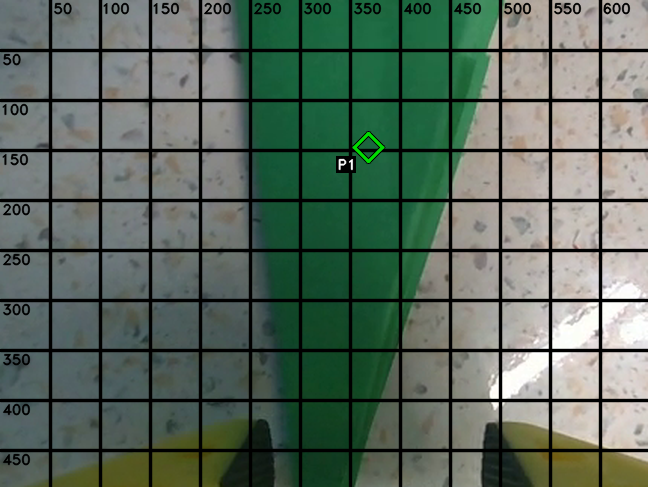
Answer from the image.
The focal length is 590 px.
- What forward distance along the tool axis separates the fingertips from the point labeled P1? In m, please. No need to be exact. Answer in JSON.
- {"estimate_m": 0.03}
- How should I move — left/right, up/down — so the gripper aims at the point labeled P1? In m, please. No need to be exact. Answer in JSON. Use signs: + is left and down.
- {"left_m": 0.00, "down_m": -0.04}
